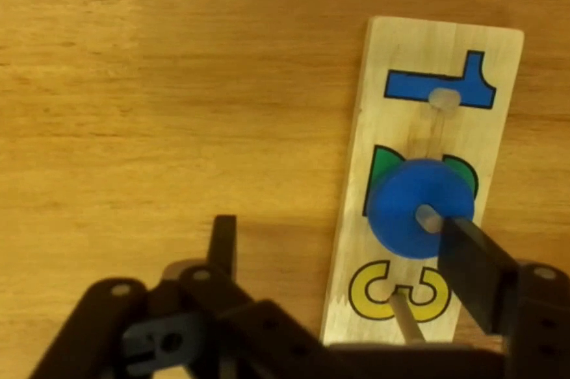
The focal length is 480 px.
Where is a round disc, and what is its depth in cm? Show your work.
Pixel: (394, 201)
Endpoints: (382, 244), (452, 170)
Size in pixels = √((452 − 382)² + (244 − 170)²) = 102 px
Actual size ≈ 3.8 cm
Depth = focal length × actual size / size in pixels = 480 × 3.8 / 102 = 17.9 cm
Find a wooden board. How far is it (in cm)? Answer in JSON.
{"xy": [394, 122], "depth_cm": 18.3}
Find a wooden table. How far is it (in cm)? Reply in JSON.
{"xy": [36, 145], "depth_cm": 19.5}
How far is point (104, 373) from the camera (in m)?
0.086
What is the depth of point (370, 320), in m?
0.205
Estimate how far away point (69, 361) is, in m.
0.088
